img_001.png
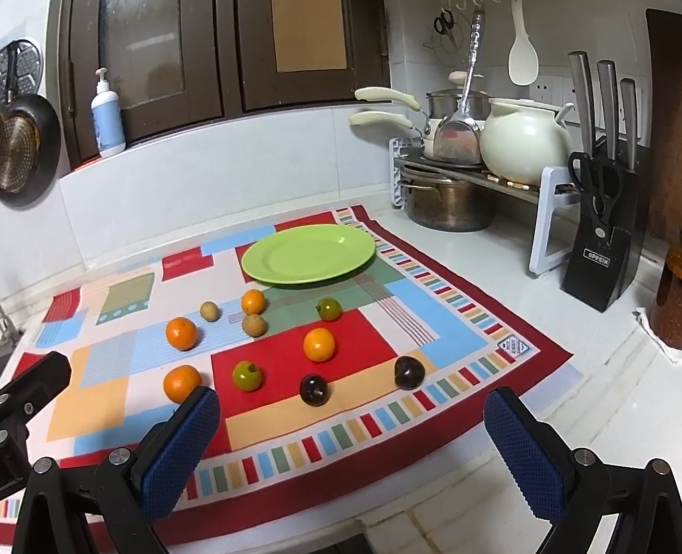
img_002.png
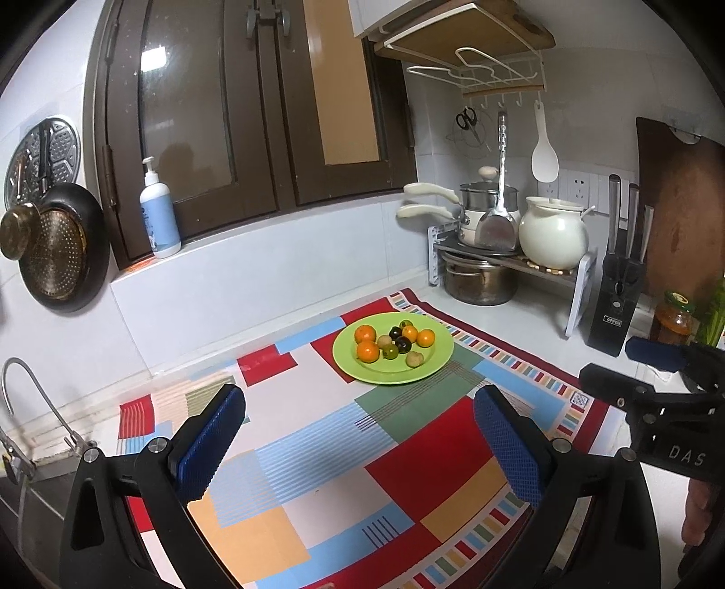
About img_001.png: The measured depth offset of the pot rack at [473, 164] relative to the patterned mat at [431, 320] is fifteen centimetres.
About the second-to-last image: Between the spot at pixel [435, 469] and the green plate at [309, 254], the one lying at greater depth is the green plate at [309, 254].
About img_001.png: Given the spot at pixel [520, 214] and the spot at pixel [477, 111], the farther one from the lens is the spot at pixel [520, 214].
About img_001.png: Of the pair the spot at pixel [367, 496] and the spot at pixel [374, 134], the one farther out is the spot at pixel [374, 134].
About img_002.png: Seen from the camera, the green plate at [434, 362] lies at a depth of forty-five centimetres.
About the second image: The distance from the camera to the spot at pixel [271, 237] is fifty centimetres.
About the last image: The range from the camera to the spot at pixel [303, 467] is thirty-one centimetres.
